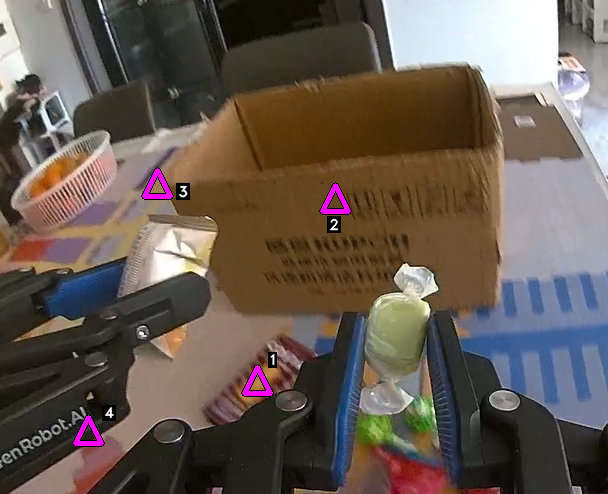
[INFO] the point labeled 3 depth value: 0.657 metres
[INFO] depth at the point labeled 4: 0.082 metres
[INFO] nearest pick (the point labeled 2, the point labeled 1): The point labeled 2
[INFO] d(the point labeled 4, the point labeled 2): 0.195 metres
